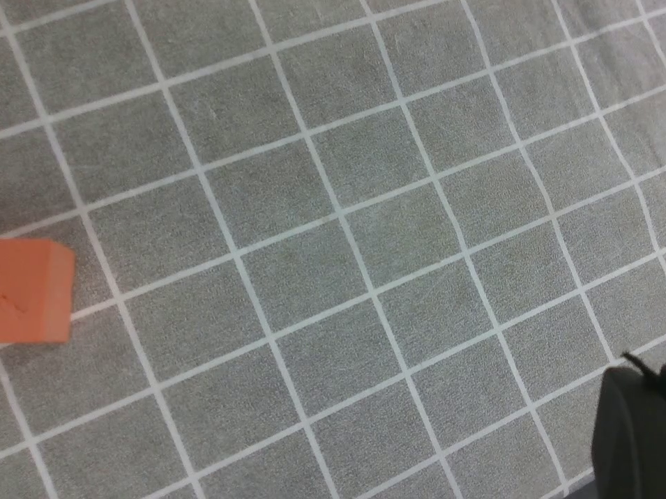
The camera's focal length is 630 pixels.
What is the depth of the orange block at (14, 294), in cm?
21.0
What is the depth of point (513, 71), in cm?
31.8
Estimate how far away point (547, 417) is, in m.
0.298
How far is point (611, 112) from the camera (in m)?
0.331
